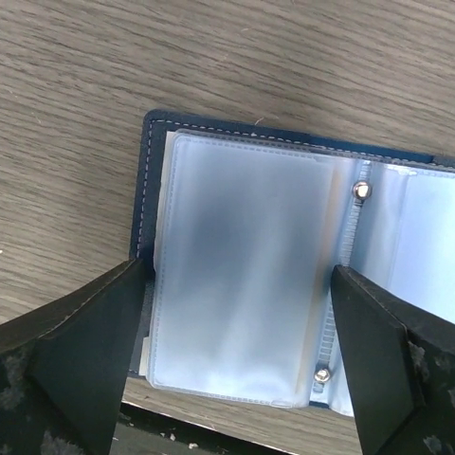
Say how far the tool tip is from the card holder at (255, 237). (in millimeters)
18
